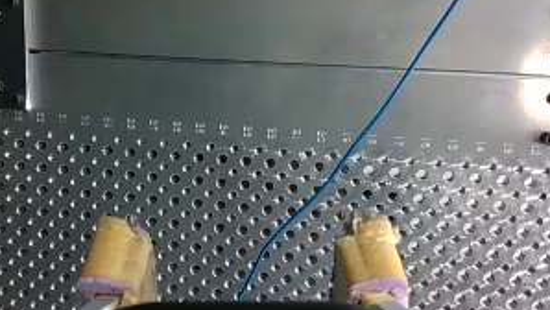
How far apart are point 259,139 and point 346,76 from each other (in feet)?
0.277

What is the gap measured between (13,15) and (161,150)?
163 mm

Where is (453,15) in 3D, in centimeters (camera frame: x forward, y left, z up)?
(42.0, -13.0, 10.2)

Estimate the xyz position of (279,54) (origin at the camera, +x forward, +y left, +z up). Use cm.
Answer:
(43.7, -0.3, 7.9)

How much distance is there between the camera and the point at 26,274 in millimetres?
496

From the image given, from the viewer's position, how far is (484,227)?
0.449 m

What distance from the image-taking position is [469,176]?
44.2cm

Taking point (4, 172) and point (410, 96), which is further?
point (4, 172)

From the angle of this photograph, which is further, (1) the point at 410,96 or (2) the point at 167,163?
(2) the point at 167,163

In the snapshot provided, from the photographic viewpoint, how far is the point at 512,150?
0.435 m

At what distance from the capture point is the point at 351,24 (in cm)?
42.8

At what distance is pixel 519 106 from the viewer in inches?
16.87

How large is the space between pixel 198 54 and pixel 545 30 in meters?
0.257

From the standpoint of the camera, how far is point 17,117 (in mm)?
467

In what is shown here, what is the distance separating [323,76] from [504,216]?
0.583 ft

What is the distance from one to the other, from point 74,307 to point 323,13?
336mm

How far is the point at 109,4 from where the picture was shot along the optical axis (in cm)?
44.1

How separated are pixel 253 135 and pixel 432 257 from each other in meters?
0.174

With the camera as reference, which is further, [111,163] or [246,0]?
[111,163]

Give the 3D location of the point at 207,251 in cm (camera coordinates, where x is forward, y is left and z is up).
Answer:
(47.4, 5.8, -8.3)

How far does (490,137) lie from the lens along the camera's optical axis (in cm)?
43.5
